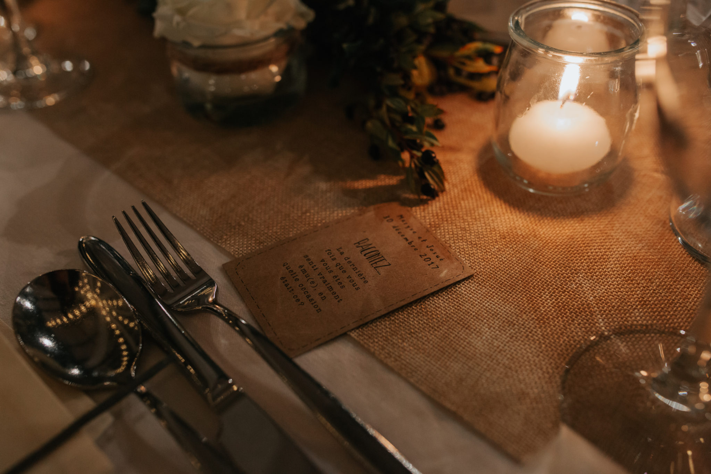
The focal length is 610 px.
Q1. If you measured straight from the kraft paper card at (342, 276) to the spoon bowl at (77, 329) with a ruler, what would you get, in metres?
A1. Roughly 0.098 metres.

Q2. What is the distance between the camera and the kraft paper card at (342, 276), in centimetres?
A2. Roughly 24.2 centimetres.

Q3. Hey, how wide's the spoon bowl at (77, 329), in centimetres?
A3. Roughly 4.8 centimetres.

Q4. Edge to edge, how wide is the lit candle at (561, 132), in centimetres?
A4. Roughly 3.9 centimetres.

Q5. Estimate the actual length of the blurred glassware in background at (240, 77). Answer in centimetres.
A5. Roughly 6.7 centimetres.

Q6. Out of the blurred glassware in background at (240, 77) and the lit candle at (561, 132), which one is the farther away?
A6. The blurred glassware in background.

